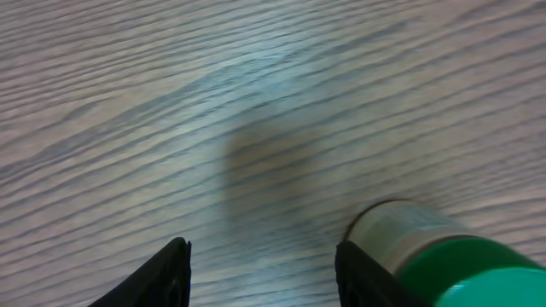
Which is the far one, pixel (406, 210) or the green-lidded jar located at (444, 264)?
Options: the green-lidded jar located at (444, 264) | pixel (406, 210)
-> pixel (406, 210)
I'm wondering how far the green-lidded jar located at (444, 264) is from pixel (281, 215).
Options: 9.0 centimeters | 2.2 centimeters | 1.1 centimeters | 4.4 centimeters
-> 9.0 centimeters
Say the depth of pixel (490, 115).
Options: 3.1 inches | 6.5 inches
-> 6.5 inches
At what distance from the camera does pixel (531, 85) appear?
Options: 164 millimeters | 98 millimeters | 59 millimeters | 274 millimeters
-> 164 millimeters
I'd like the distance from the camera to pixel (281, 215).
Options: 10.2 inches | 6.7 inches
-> 6.7 inches
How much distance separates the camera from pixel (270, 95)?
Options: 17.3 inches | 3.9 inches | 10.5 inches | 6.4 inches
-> 6.4 inches
